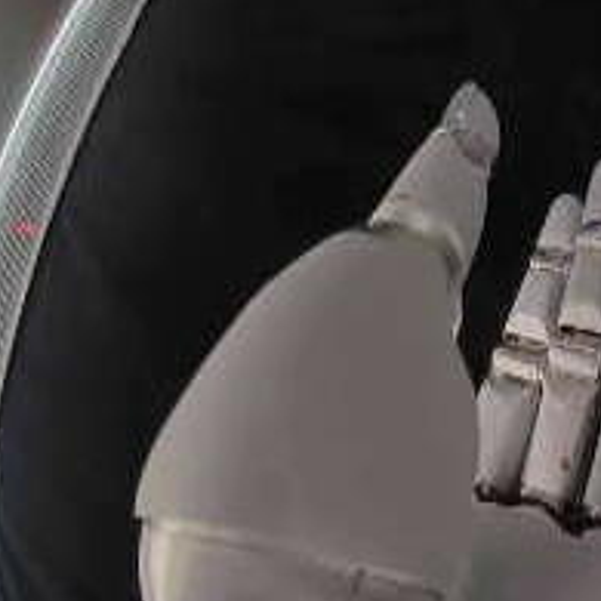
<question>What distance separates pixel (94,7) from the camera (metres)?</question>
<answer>About 1.269 m.</answer>
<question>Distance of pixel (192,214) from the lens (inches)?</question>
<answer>Approximately 35.2 in.</answer>
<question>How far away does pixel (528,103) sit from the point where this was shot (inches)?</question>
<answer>About 23.0 in.</answer>
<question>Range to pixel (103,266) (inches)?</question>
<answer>The depth is 39.3 in.</answer>
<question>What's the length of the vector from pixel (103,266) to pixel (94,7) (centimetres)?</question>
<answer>About 80.8 cm, straight-line.</answer>
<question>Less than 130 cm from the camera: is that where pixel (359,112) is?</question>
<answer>yes</answer>
